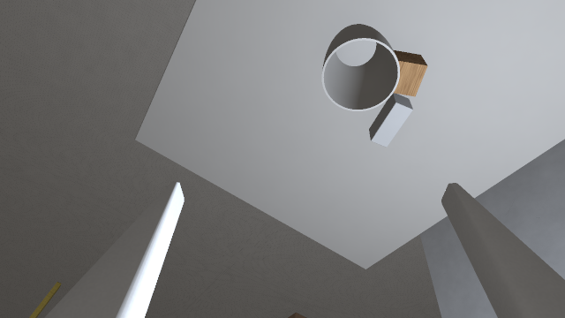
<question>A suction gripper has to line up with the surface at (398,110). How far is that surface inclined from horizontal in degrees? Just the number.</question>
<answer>1</answer>
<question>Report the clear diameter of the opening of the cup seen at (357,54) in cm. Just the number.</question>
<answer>9</answer>
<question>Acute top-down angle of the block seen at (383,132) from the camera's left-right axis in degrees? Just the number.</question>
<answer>70</answer>
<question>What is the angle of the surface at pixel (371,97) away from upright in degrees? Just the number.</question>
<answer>2</answer>
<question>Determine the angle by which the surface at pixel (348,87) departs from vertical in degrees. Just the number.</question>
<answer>6</answer>
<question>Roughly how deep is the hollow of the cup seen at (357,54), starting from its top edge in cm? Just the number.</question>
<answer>12</answer>
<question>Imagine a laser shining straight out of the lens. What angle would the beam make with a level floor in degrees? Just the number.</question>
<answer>53</answer>
